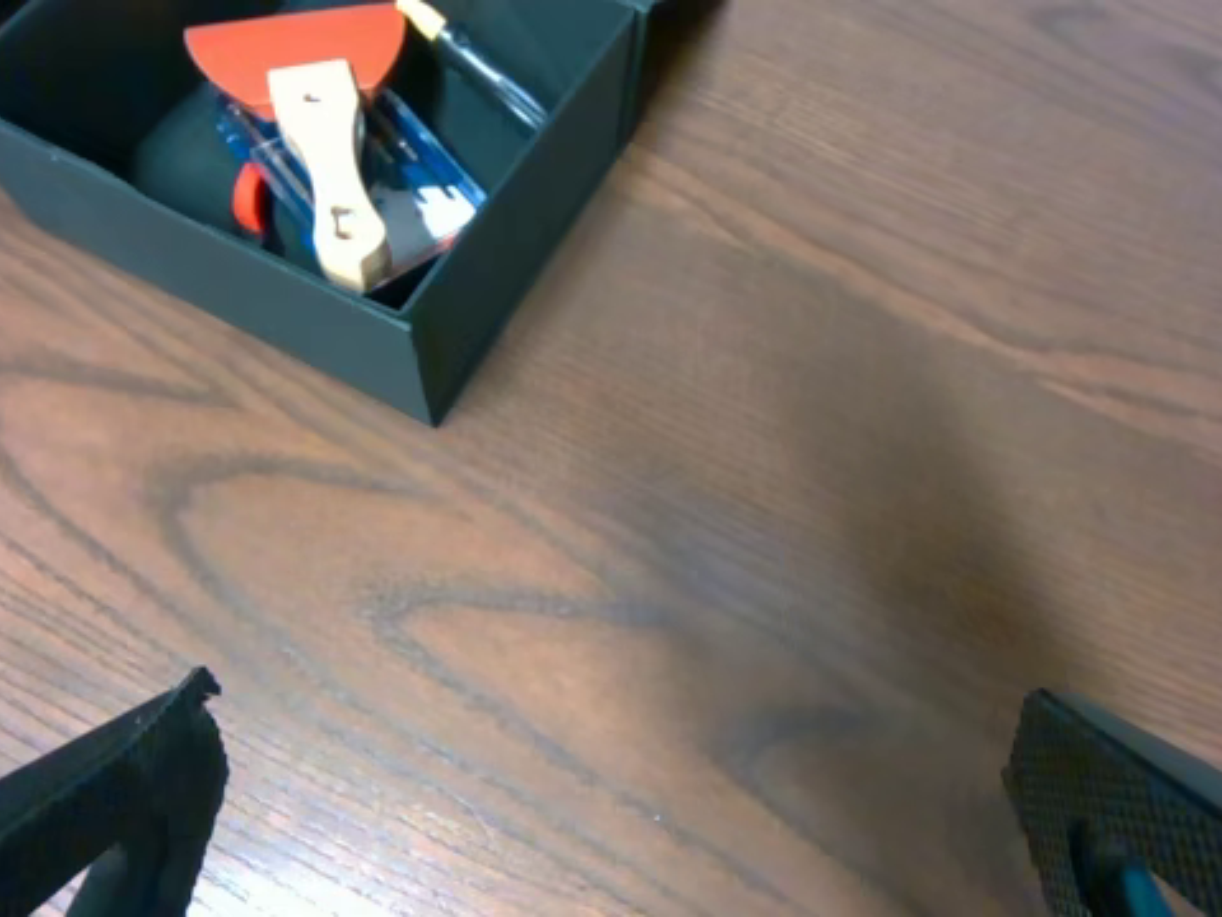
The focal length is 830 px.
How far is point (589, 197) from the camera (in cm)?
39.4
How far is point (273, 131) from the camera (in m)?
0.351
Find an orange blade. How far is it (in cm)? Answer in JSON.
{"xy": [240, 49], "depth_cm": 34.4}
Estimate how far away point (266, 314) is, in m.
0.313
